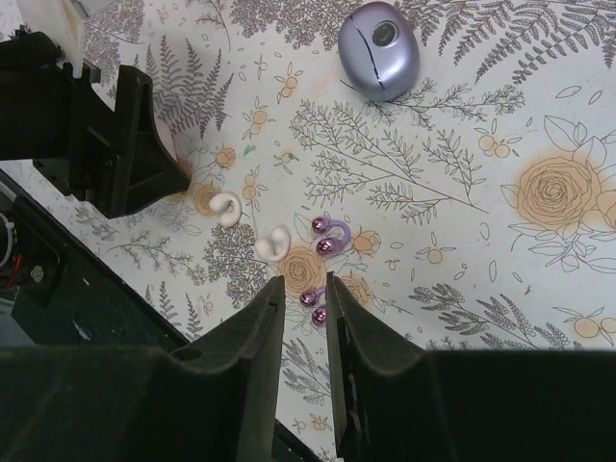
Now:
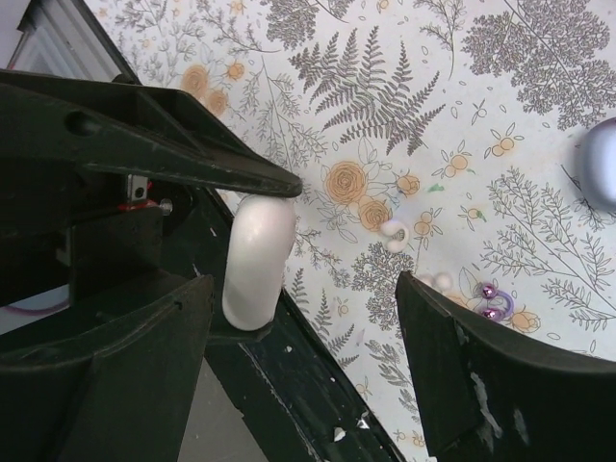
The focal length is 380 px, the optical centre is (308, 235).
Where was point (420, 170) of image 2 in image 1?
[231, 140]
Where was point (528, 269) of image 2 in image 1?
[350, 188]
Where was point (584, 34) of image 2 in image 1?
out of view
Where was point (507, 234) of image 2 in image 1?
[320, 163]
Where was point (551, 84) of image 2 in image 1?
[306, 17]
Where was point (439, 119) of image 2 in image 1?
[233, 88]
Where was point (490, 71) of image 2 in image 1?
[258, 29]
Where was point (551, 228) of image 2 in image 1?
[353, 140]
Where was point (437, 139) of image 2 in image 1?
[236, 105]
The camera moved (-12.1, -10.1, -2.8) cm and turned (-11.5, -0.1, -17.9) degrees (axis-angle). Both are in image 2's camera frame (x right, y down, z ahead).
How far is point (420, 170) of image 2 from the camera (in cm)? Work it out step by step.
In image 1: (231, 140)
Lens distortion: small
Corrected for the turn = (231, 140) rotated by (11.5, 0.1, 17.9) degrees = (274, 33)
Shift in x = 274 - 420 = -146 px
Pixels from centre = 274 - 308 = -34 px
Depth = (focal length · move right - pixels from centre · move ahead) / shift = (380 · (-12.1) - (-34) · (-2.8)) / (-146) = (-4598 - 95.2) / (-146) = -4693.2 / (-146) = 32.1 cm
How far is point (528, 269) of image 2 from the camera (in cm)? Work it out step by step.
In image 1: (350, 188)
Lens distortion: small
Corrected for the turn = (350, 188) rotated by (11.5, 0.1, 17.9) degrees = (378, 125)
Shift in x = 378 - 528 = -150 px
Pixels from centre = 378 - 308 = 70 px
Depth = (focal length · move right - pixels from centre · move ahead) / shift = (380 · (-12.1) - 70 · (-2.8)) / (-150) = (-4598 - (-196)) / (-150) = -4402 / (-150) = 29.3 cm
